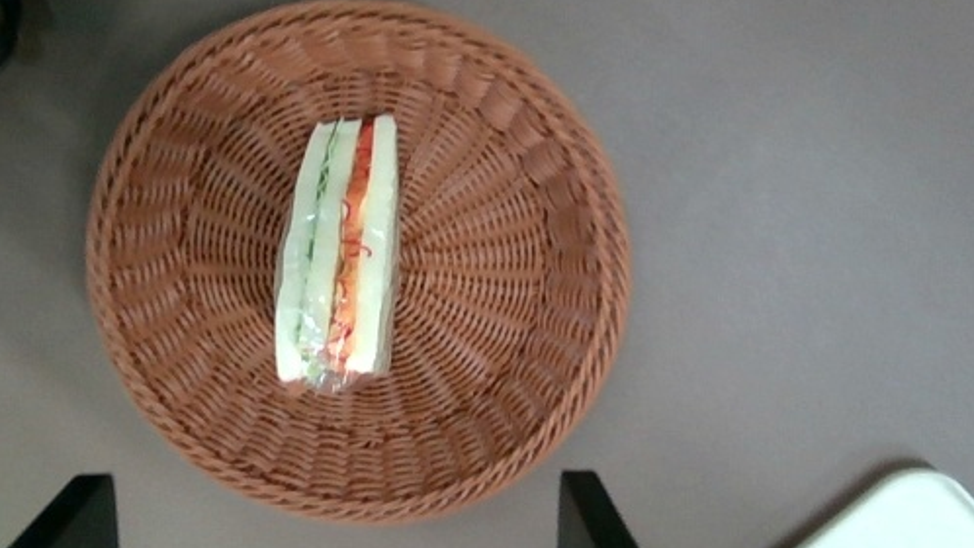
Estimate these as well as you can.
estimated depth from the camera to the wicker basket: 45.5 centimetres
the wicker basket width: 29.0 centimetres
